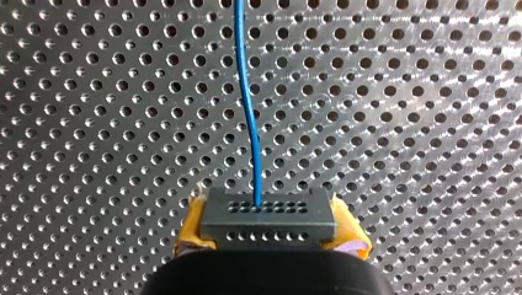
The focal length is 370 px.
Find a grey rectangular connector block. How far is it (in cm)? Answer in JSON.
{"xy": [291, 223], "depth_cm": 10.9}
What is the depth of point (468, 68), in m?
0.266
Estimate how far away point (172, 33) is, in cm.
27.2
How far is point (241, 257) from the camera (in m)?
0.082
